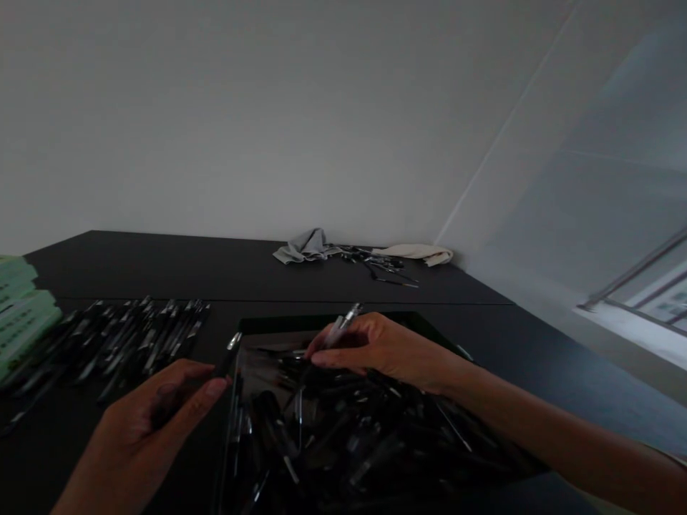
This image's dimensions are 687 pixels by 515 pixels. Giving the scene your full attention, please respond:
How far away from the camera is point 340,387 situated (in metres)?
0.296

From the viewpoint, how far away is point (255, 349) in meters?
0.331

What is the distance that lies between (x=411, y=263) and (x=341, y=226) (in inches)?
14.40

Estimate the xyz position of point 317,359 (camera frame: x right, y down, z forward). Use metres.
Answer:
(-0.024, 0.116, 0.190)

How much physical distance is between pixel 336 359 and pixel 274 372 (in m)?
0.179

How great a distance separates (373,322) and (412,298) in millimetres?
417

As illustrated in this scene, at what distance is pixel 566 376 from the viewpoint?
21.36 inches

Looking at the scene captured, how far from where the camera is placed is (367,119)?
1.160 meters

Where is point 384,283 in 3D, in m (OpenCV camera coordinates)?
(0.110, 0.097, 0.640)

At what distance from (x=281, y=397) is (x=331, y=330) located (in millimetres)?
172

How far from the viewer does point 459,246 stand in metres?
0.866

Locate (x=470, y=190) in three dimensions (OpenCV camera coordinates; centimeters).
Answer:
(44.3, -31.4, 85.5)

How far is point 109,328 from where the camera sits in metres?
0.298

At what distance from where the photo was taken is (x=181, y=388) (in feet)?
0.486

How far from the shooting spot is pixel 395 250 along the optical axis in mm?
887

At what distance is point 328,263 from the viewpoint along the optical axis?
0.709 m
